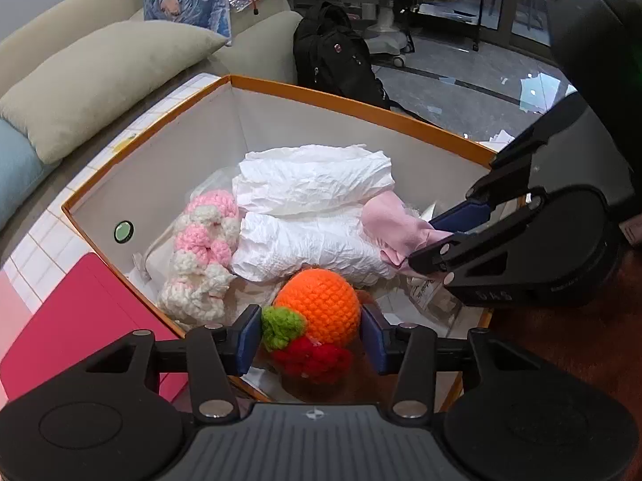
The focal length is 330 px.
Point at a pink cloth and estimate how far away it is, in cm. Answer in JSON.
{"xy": [395, 226], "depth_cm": 20.4}
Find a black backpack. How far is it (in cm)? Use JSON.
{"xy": [335, 57], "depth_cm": 78.1}
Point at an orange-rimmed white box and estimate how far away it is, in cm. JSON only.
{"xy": [357, 104], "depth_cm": 25.0}
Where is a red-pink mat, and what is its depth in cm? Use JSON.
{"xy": [74, 328], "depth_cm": 14.3}
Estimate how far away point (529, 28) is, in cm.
151.1
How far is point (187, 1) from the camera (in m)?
0.615
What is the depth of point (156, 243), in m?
0.312
